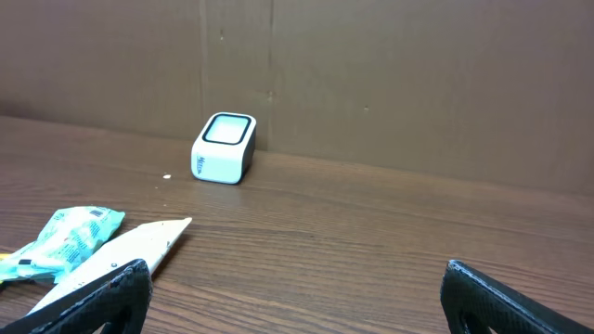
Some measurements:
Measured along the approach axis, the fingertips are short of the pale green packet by 0.202 m.
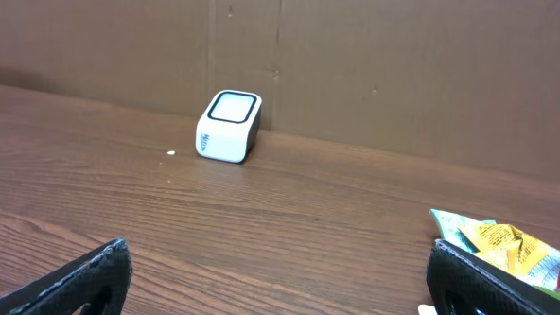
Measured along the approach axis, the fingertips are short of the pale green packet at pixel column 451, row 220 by 0.218 m.
